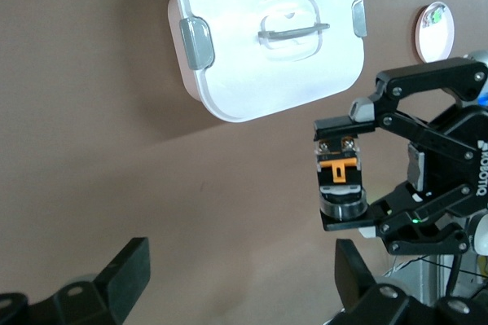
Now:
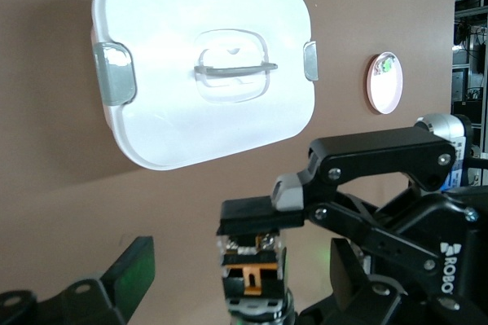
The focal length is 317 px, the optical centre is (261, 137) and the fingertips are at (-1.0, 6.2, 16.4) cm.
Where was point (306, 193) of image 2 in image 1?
[376, 108]
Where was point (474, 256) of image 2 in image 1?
out of view
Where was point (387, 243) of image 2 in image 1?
[436, 140]
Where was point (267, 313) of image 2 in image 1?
[350, 193]
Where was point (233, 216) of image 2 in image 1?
[325, 127]
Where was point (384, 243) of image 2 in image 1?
[433, 140]
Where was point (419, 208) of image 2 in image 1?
[460, 116]
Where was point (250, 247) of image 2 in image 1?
[336, 148]
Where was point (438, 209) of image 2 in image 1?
[476, 116]
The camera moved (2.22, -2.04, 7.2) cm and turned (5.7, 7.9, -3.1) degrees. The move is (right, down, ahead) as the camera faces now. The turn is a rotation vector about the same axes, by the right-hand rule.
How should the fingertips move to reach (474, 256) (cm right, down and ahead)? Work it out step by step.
Same point in image 1: out of view, so can't triangulate
Estimated depth ~ 17.4 cm
Right of the camera = (x - centre x) * depth / focal length = (474 - 261) * 17.4 / 317 = 11.7 cm
Down from the camera = (y - centre y) * depth / focal length = (256 - 137) * 17.4 / 317 = 6.5 cm
Offset = (right, down, depth) - fingertips = (11.7, 6.5, 17.4) - (-1.0, 6.2, 16.4) = (12.7, 0.3, 1.0) cm
Would closing now pinch that exact spot? no
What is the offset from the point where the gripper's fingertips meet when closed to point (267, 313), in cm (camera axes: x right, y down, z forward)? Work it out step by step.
Same point in image 1: (350, 193)
Lens distortion: small
With the camera's turn undone = (350, 193) rotated by (-5.7, -7.9, 3.1) degrees = (302, 228)
Shift in y = 228 - 313 = -85 px
Pixels from centre = 228 - 137 = 91 px
Depth = (focal length * move down - pixels from centre * move ahead) / shift = (317 * (-2.04) - 91 * 7.2) / (-85) = (-646.68 - 655.2) / (-85) = -1301.88 / (-85) = 15.3 cm
Right of the camera = (x - centre x) * depth / focal length = (267 - 261) * 15.3 / 317 = 0.3 cm
Down from the camera = (y - centre y) * depth / focal length = (313 - 137) * 15.3 / 317 = 8.5 cm
Offset = (right, down, depth) - fingertips = (0.3, 8.5, 15.3) - (-1.0, 6.2, 16.4) = (1.3, 2.3, -1.1) cm
Would closing now pinch that exact spot? no
